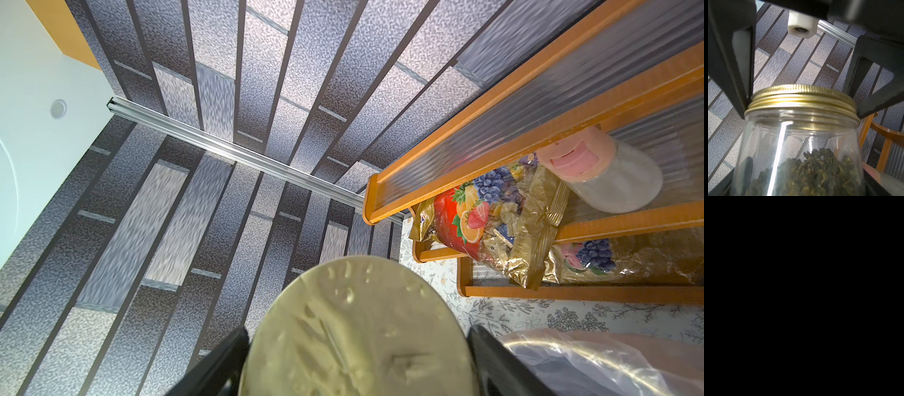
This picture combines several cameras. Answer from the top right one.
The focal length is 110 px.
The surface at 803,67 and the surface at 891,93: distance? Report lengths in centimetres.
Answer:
roughly 51.9 centimetres
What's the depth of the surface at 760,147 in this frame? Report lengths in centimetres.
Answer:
roughly 5.8 centimetres
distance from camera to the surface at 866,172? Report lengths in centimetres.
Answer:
roughly 7.5 centimetres
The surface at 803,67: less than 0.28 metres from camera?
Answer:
no
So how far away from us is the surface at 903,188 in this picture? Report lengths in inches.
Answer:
roughly 10.1 inches
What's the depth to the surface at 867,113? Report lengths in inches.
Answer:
roughly 3.3 inches
